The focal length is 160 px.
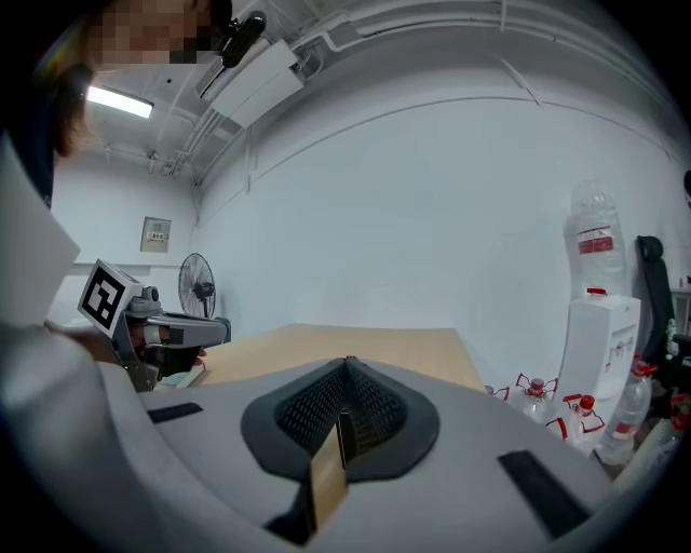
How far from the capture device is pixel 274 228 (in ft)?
3.954

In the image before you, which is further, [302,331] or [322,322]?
[322,322]

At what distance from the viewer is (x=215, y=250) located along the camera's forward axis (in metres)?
1.717

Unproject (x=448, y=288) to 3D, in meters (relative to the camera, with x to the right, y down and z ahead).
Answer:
(0.483, 0.063, 0.696)

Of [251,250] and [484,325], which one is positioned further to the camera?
[251,250]

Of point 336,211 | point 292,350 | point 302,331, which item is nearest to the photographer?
point 292,350

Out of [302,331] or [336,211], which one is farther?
[336,211]

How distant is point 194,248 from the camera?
2.136 m

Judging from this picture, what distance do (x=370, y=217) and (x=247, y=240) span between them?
117.1 centimetres

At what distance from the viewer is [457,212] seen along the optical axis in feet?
2.207

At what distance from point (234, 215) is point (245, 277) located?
2.417 feet

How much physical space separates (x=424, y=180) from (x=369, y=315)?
2.564 ft

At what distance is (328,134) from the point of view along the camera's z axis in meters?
1.011

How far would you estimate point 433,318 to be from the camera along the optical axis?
0.723 m

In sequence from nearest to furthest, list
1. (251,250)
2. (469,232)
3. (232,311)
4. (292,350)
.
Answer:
1. (292,350)
2. (469,232)
3. (251,250)
4. (232,311)

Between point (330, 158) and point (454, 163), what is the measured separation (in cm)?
78.3

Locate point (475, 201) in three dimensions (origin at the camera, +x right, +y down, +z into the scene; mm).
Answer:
(627, -361, 629)

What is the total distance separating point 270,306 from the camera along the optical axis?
47.93 inches

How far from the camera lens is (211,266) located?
1.776 m

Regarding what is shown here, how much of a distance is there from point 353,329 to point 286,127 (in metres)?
1.922

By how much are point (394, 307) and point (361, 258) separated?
31.7cm

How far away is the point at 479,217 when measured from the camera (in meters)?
0.624

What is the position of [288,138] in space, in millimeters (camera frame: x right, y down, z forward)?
(-538, -1280, 1212)
